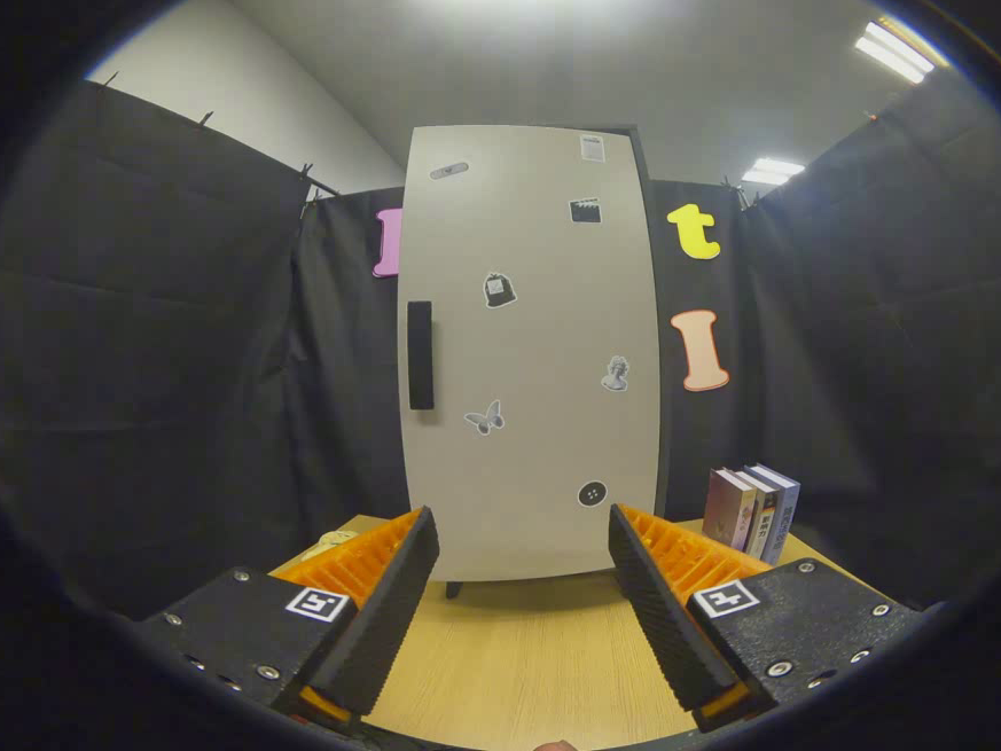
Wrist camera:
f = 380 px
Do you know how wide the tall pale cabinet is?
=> 34.3 cm.
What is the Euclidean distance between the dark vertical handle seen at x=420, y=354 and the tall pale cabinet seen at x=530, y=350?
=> 14.1 cm.
